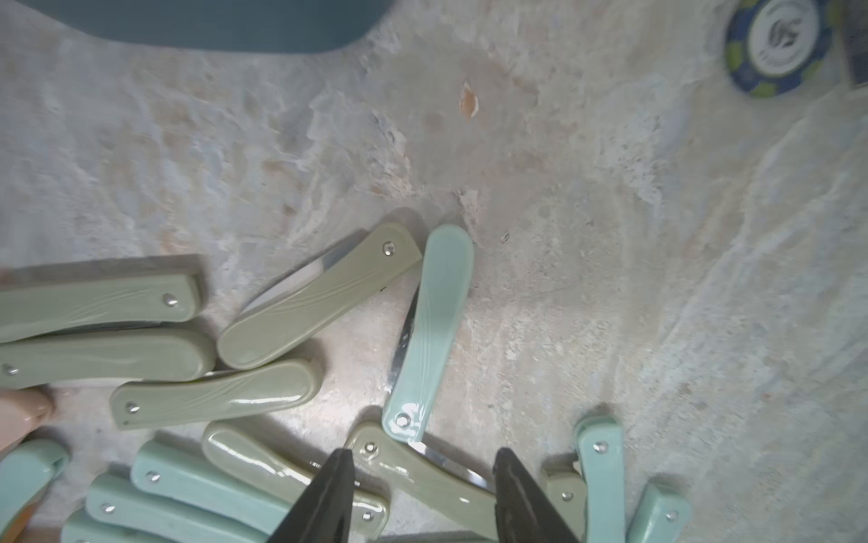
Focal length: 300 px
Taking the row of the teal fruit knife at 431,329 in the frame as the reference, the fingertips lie below it.
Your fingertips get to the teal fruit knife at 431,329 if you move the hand 0.1 inches right, 0.2 inches up and 2.3 inches forward.
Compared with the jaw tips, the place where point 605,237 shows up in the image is higher.
